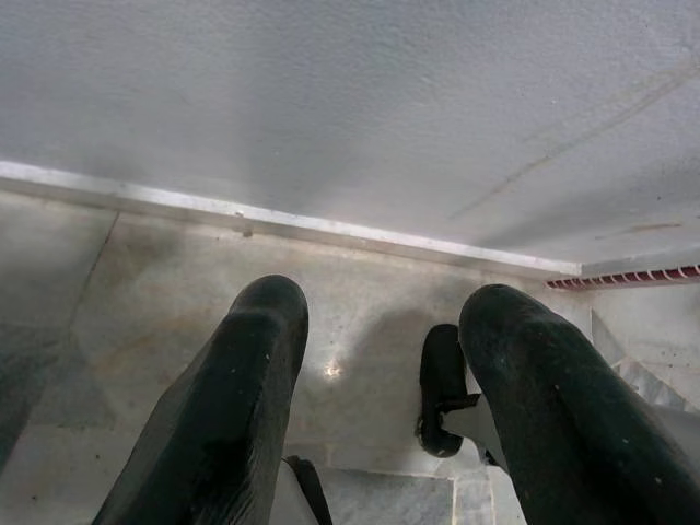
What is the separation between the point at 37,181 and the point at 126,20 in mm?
415

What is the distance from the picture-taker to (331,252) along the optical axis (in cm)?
67.7

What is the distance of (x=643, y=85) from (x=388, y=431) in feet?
1.885

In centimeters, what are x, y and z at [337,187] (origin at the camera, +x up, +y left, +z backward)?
(7.8, 1.8, -43.9)

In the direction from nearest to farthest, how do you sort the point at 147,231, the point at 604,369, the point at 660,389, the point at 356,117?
the point at 604,369, the point at 356,117, the point at 147,231, the point at 660,389

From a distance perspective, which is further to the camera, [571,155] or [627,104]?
[571,155]

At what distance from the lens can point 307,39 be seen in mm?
215

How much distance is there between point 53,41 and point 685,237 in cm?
55.5

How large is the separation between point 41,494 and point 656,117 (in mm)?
760

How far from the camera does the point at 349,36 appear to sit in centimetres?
21.0

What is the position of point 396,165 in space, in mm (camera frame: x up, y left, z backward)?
(82, -34, -359)

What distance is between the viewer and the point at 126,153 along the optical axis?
1.392ft

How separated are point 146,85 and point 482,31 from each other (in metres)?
0.211

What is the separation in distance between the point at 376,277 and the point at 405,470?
11.67 inches

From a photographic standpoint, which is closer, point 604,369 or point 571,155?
point 604,369

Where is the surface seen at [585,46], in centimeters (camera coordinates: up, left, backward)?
(9.8, -10.2, -19.3)

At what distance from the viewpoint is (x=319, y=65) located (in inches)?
9.27

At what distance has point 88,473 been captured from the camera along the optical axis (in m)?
0.582

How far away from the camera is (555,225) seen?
0.469 meters

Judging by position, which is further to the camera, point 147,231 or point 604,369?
point 147,231

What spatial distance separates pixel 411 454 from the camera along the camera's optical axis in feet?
2.207

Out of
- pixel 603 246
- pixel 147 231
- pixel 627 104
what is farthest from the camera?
pixel 147 231

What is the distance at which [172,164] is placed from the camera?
0.437 m
